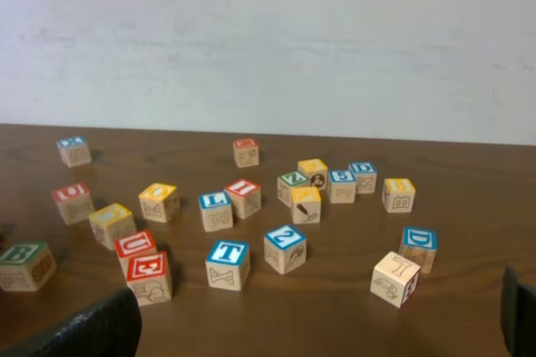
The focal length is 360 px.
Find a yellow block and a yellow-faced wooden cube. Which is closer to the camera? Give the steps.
Yellow block: at (304, 195), depth ≈ 40.1 cm
Yellow-faced wooden cube: at (111, 219), depth ≈ 34.7 cm
Compare the depths: 34.7 < 40.1
Answer: yellow-faced wooden cube
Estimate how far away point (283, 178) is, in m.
0.430
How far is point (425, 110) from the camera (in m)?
0.606
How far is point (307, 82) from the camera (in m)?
0.580
